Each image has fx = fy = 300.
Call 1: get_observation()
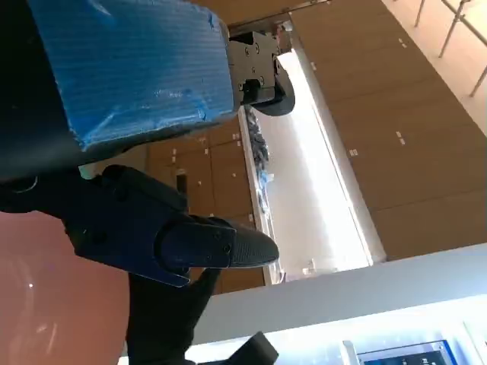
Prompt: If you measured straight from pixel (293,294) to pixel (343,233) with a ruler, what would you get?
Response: about 1.28 m

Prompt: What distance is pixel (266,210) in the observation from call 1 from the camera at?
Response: about 2.23 m

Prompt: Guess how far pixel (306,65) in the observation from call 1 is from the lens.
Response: about 2.66 m

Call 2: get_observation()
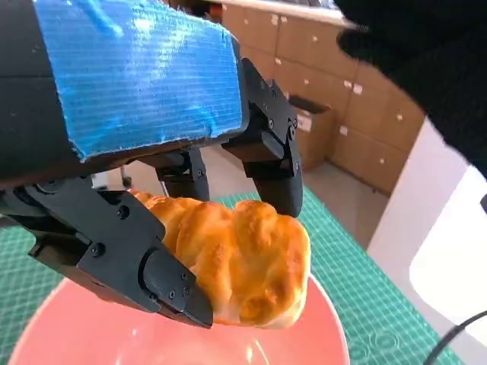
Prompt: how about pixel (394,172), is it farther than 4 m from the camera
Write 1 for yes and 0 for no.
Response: 0

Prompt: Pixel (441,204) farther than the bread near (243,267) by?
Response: about 0.71 m

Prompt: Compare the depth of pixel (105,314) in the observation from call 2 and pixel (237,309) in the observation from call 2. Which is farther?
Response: pixel (105,314) in the observation from call 2

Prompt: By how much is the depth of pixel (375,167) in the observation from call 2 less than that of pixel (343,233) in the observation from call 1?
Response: 0.39 m

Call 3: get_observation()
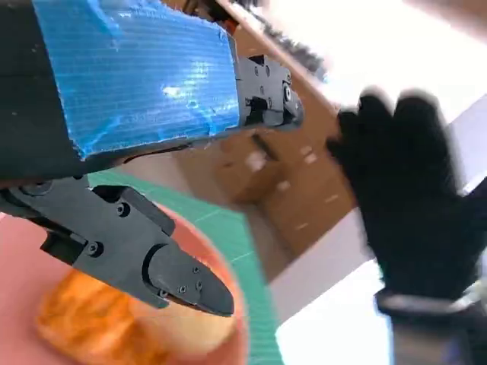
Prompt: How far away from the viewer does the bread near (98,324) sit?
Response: about 0.20 m

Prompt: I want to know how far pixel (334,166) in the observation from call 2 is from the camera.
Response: about 2.00 m

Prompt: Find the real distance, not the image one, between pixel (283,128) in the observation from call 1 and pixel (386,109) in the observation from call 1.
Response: about 0.91 m

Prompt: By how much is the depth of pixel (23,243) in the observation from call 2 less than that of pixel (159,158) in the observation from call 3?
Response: 1.42 m

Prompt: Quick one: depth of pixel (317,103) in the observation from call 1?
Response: about 2.49 m

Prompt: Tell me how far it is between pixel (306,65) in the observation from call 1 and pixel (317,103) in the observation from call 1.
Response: about 0.43 m

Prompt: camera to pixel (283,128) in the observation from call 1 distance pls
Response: about 2.76 m

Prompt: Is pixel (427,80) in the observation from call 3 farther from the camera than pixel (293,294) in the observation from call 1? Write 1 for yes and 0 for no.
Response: 1

